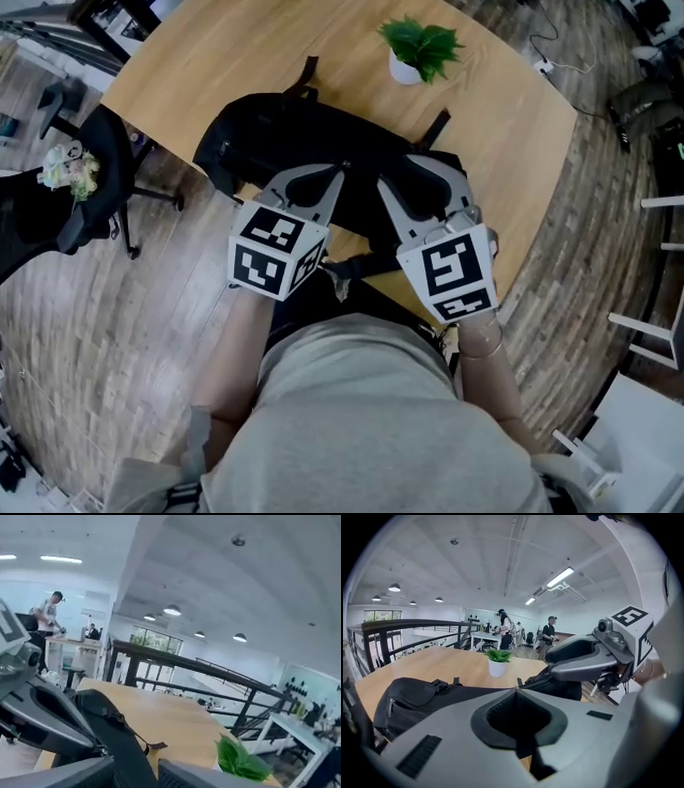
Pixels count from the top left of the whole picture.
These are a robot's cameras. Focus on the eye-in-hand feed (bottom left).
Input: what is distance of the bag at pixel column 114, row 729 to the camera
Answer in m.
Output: 0.255 m, roughly.
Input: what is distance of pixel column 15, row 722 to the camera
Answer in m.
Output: 0.068 m, roughly.
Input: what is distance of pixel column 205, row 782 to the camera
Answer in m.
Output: 0.058 m, roughly.
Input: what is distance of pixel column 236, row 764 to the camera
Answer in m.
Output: 0.268 m, roughly.
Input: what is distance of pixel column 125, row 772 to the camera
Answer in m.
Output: 0.164 m, roughly.
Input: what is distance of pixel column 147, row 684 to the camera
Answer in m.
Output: 1.082 m, roughly.
